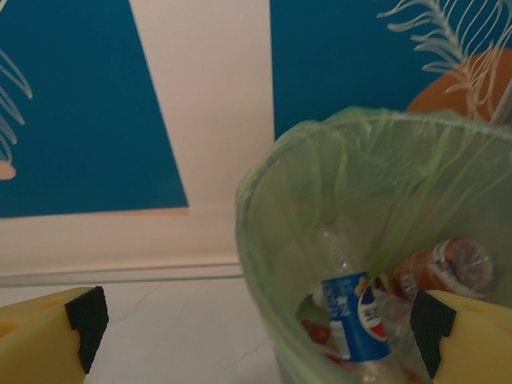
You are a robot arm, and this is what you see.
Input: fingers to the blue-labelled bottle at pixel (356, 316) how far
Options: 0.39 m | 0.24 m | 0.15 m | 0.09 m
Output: 0.24 m
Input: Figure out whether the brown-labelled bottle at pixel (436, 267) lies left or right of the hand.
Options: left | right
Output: right
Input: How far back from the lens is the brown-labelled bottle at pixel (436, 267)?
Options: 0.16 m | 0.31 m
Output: 0.31 m
